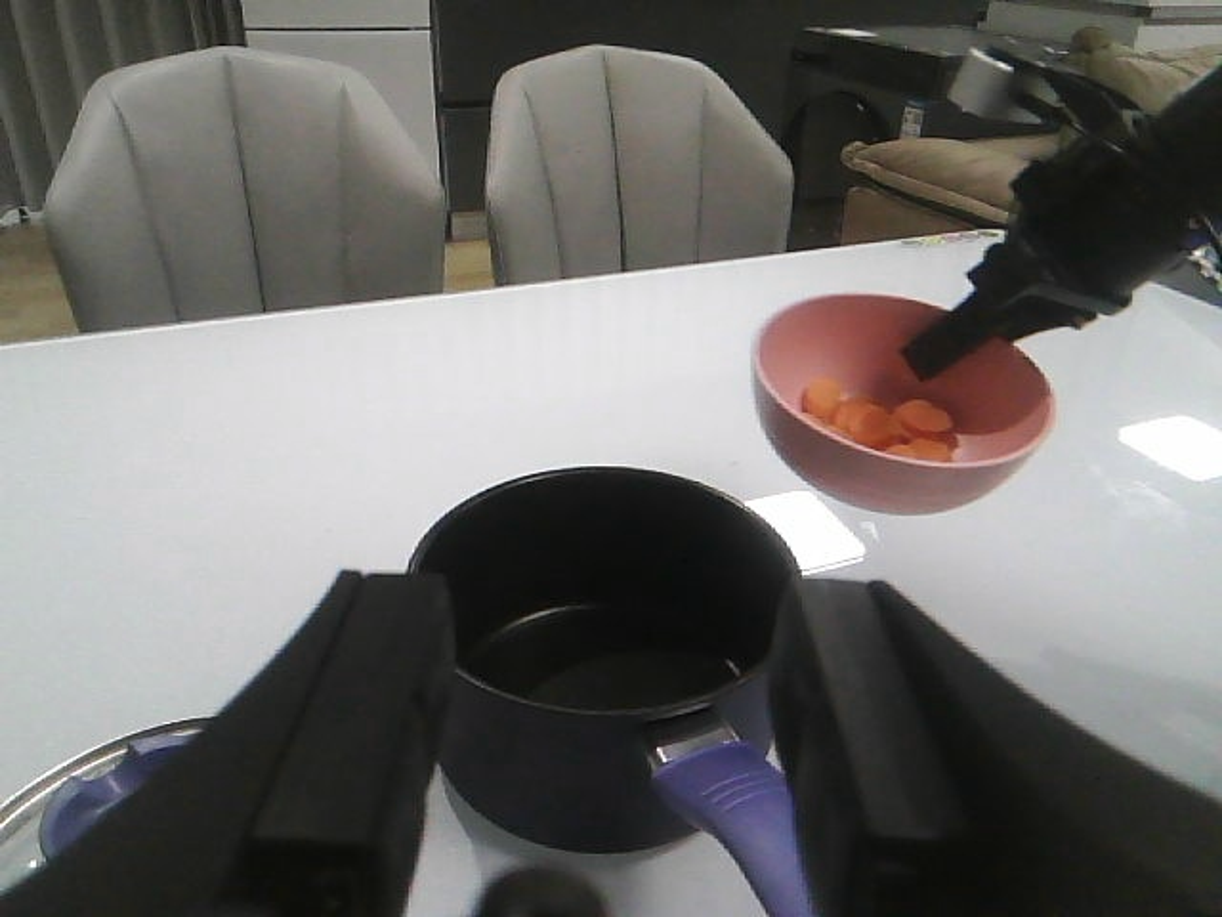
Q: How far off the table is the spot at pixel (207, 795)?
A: Approx. 275 mm.
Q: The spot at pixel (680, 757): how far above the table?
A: Approx. 75 mm.
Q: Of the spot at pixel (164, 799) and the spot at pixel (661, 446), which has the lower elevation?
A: The spot at pixel (661, 446).
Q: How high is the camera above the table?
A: Approx. 334 mm.
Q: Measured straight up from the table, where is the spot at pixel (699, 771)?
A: Approx. 81 mm.
